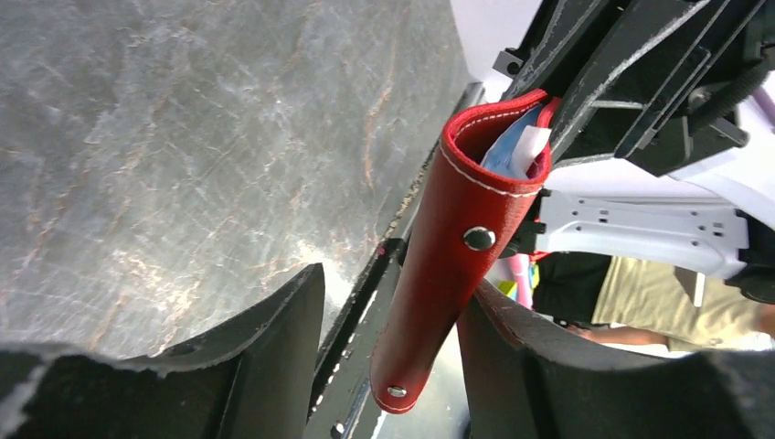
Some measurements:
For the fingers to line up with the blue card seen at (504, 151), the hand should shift 30 mm to the right.
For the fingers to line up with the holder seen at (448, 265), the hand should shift 16 mm to the right.
